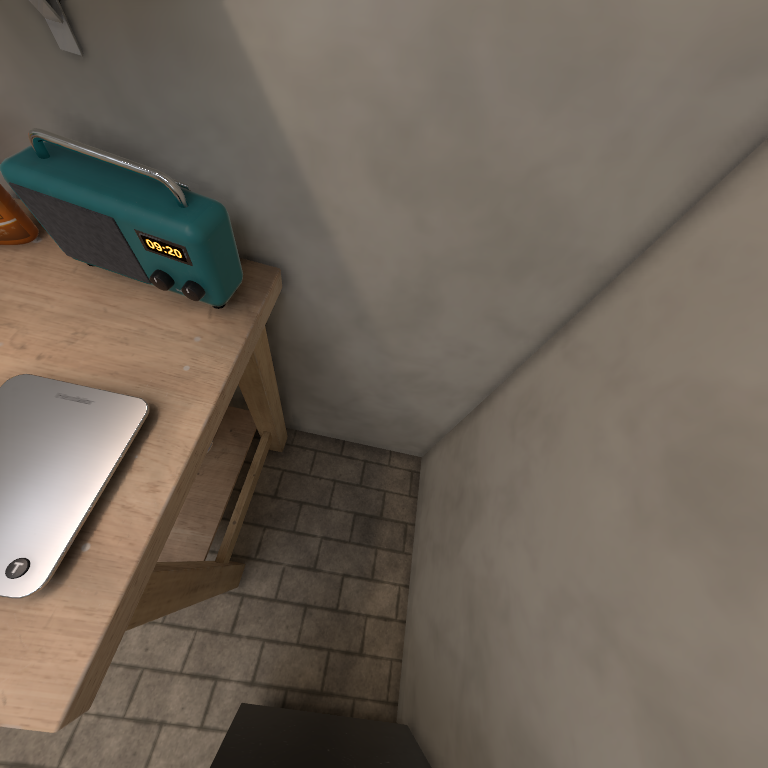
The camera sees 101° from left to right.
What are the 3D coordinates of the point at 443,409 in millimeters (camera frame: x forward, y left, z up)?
(978, -185, -79)

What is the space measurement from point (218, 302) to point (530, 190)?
1.555ft

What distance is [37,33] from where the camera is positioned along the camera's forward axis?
1.164 ft

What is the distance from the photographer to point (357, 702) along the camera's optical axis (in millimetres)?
973

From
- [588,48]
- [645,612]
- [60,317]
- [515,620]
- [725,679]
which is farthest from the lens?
[515,620]

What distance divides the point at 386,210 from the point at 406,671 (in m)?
1.270

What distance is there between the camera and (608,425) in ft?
1.479

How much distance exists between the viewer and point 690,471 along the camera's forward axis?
1.095 ft

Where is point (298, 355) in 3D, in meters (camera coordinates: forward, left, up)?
(0.842, 0.229, 0.076)

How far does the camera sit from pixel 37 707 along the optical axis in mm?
281

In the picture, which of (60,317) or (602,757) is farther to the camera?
(60,317)

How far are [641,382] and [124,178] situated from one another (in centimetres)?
72.1

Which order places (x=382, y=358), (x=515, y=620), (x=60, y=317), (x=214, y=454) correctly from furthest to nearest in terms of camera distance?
(x=214, y=454)
(x=382, y=358)
(x=515, y=620)
(x=60, y=317)

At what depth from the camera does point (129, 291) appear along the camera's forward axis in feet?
1.645

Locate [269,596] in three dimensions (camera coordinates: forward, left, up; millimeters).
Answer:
(1055, 384, -713)

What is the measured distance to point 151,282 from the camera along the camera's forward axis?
0.454 m

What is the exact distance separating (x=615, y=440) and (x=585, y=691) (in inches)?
12.42

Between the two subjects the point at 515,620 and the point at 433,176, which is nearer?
the point at 433,176

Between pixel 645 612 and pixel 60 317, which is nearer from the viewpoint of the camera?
pixel 645 612

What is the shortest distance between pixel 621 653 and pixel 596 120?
599 millimetres

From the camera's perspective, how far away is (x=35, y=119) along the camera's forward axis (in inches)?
17.07

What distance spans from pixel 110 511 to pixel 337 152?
1.697 ft

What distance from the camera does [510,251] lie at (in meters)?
0.492
